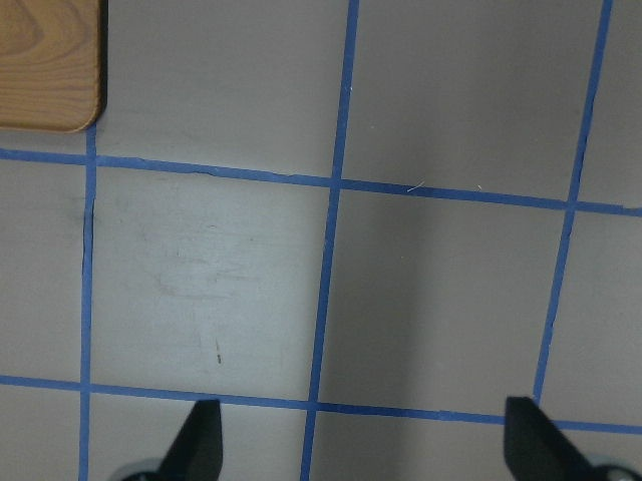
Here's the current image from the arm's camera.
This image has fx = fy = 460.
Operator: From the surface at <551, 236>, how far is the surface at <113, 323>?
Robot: Somewhere around 0.459 meters.
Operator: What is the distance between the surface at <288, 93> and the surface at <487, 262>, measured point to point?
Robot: Looks like 0.262 meters.
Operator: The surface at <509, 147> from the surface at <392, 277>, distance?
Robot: Approximately 0.173 meters.
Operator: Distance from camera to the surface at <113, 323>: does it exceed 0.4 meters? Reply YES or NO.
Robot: YES.
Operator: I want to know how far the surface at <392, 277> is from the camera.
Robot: Roughly 0.478 meters.
